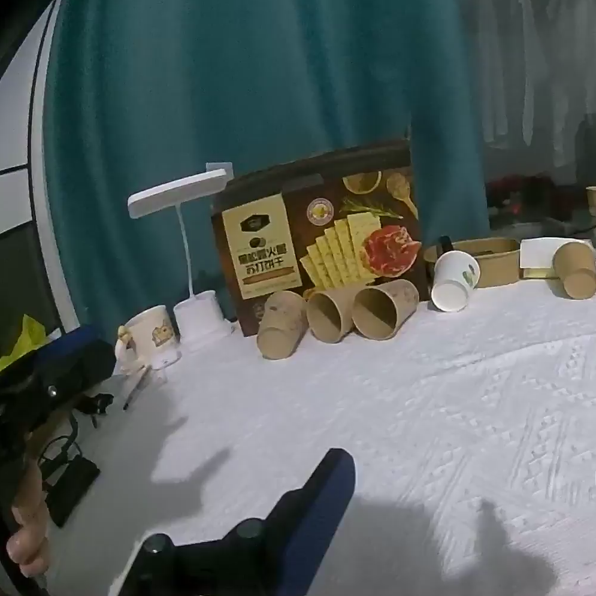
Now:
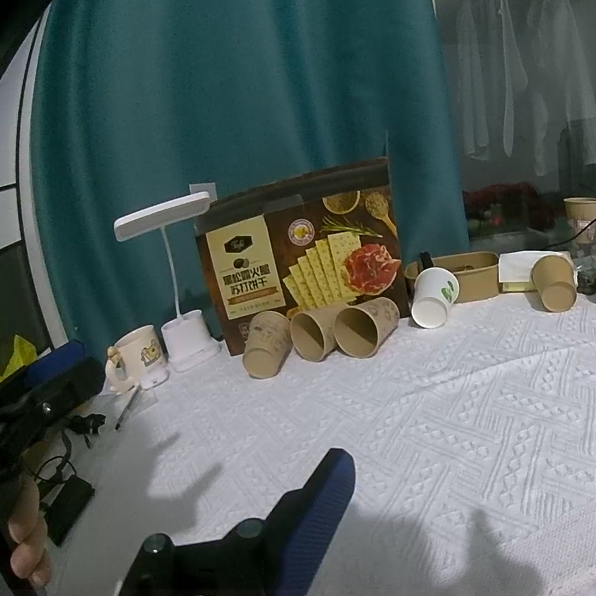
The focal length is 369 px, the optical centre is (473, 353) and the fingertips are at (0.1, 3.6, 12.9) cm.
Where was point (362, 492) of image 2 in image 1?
[379, 476]
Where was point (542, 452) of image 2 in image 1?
[567, 438]
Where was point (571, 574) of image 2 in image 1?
out of view
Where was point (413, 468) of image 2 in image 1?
[434, 452]
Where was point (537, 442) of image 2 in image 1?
[562, 429]
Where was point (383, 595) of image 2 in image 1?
[400, 584]
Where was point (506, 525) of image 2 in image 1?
[531, 512]
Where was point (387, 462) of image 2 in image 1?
[406, 445]
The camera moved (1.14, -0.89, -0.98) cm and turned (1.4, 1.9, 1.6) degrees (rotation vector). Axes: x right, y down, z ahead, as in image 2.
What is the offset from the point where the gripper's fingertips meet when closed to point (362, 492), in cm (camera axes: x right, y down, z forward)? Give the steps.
Match in image 1: (379, 476)
Lens distortion: too large to triangulate
Depth: about 28.1 cm
Right of the camera: about -9.3 cm
Down from the camera: about 11.5 cm
From the fingertips = (right, down, depth) - fingertips = (-9.3, 11.5, 28.1) - (0.1, 3.6, 12.9) = (-9.4, 7.9, 15.2) cm
Between the fingers? no
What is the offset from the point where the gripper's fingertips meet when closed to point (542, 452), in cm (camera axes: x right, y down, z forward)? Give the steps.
Match in image 1: (567, 438)
Lens distortion: too large to triangulate
Depth: about 30.3 cm
Right of the camera: about 5.9 cm
Down from the camera: about 8.4 cm
From the fingertips = (right, down, depth) - fingertips = (5.9, 8.4, 30.3) - (0.1, 3.6, 12.9) = (5.8, 4.8, 17.4) cm
Between the fingers? no
